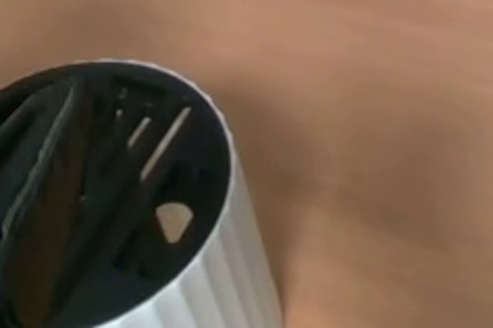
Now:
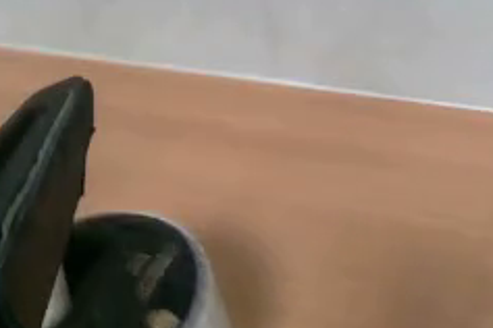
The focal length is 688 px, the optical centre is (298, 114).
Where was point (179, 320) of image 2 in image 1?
[195, 217]
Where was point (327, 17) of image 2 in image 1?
out of view
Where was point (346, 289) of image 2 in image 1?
[382, 163]
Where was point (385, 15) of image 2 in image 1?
out of view
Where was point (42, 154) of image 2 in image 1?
on the gripper
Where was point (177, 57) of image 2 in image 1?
out of view
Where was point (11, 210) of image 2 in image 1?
on the gripper
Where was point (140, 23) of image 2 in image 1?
out of view
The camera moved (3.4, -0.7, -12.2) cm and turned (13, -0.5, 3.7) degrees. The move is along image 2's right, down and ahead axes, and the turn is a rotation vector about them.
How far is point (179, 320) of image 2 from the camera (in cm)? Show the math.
Match in image 1: (195, 217)
Lens distortion: small
Without the rotation = (195, 217) rotated by (-13, 0.5, -3.7) degrees = (207, 392)
Disparity in y = 392 - 320 = 72 px
Pixels from centre = 392 - 114 = 278 px
Depth = (focal length * move down - pixels from centre * move ahead) / disparity = (688 * (-0.7) - 278 * (-12.2)) / 72 = (-481.6 - (-3391.6)) / 72 = 2910 / 72 = 40.4 cm
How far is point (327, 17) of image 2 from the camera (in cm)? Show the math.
Match in image 1: out of view, so can't triangulate
Estimated depth: about 88.3 cm
